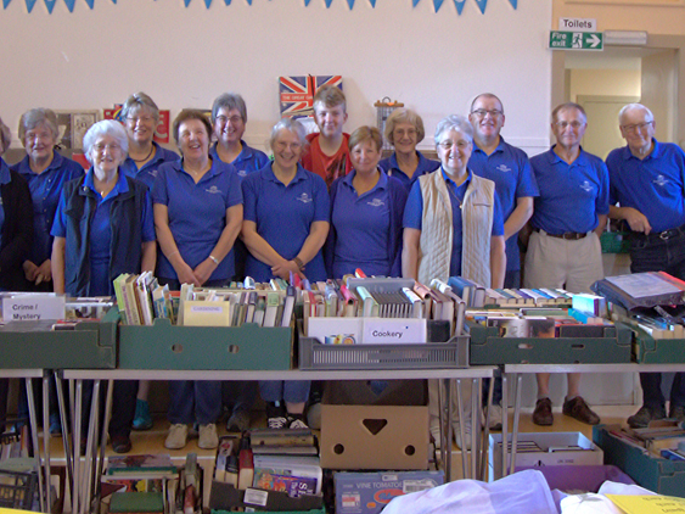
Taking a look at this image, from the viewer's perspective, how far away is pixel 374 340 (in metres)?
2.41

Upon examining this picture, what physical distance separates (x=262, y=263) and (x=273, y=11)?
7.80 feet

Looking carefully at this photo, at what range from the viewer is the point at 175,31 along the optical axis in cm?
554

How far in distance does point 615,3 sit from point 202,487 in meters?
4.85

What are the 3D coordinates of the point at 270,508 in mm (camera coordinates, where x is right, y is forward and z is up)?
(-228, 2533, -797)

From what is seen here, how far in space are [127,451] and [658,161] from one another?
3216 mm

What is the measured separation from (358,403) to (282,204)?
145 centimetres

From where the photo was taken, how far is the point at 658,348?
8.14 feet

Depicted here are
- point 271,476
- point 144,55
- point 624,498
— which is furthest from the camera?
point 144,55

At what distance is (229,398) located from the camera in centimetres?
430

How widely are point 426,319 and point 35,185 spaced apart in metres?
2.56

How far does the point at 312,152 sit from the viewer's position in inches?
177

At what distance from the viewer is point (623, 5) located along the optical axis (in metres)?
5.99

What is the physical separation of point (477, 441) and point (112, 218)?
196 cm

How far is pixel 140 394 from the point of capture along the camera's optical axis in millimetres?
4137

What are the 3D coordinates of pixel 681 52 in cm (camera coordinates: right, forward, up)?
(249, 601, 150)

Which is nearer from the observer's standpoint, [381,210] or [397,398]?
[397,398]

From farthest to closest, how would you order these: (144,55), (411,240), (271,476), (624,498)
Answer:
(144,55)
(411,240)
(271,476)
(624,498)

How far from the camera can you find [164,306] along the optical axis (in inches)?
97.4

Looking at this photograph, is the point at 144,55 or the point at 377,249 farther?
the point at 144,55

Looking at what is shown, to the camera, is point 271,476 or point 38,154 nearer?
point 271,476

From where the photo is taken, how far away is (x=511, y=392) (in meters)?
4.06

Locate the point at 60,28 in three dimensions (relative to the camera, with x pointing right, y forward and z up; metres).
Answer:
(-1.91, 5.44, 1.54)
